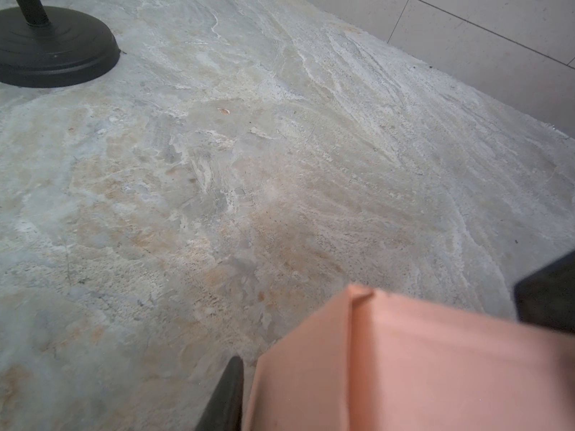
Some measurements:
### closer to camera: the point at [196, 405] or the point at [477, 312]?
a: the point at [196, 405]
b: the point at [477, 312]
a

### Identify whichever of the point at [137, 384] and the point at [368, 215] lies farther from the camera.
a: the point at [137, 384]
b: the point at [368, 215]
b

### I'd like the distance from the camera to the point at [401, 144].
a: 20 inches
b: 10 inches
b

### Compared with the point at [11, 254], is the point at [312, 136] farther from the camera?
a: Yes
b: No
a

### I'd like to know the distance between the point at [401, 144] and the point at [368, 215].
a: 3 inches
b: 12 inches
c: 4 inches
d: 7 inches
c

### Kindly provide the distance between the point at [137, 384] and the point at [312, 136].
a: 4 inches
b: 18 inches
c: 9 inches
c

